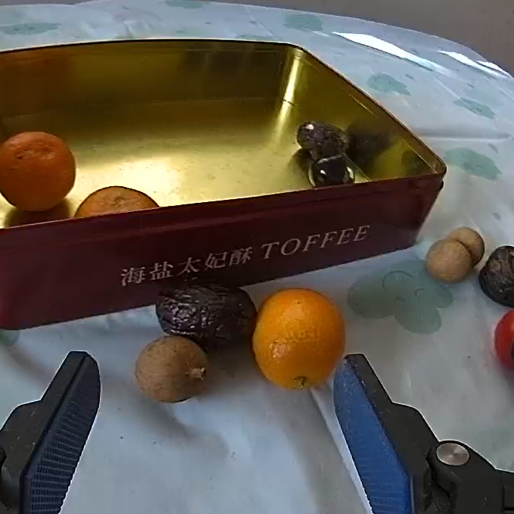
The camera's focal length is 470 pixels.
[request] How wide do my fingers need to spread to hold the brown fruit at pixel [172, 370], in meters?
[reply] 0.025 meters
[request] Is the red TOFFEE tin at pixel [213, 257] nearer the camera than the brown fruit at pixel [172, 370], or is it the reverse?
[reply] The brown fruit
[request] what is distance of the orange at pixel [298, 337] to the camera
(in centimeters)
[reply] 15.7 centimeters
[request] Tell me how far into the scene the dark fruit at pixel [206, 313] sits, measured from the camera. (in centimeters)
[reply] 16.1 centimeters
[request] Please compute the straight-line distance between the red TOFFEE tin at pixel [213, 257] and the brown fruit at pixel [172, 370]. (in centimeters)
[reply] 5.4 centimeters
